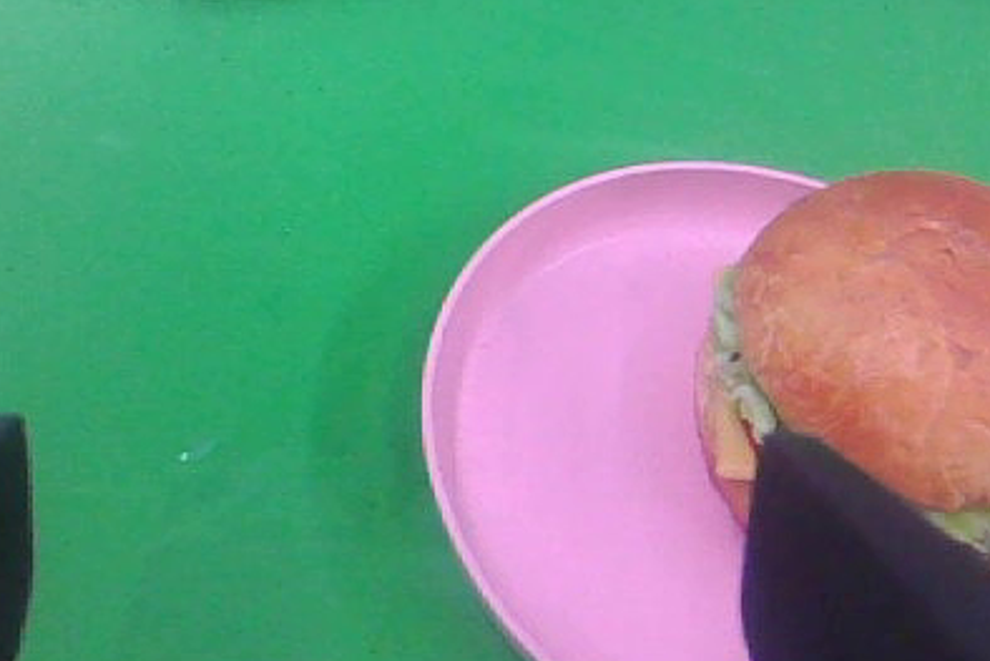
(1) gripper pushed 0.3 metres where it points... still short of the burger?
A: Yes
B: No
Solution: B: No
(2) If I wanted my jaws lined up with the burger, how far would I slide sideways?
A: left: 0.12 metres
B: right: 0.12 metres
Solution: B: right: 0.12 metres
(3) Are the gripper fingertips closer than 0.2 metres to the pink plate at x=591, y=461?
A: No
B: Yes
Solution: A: No
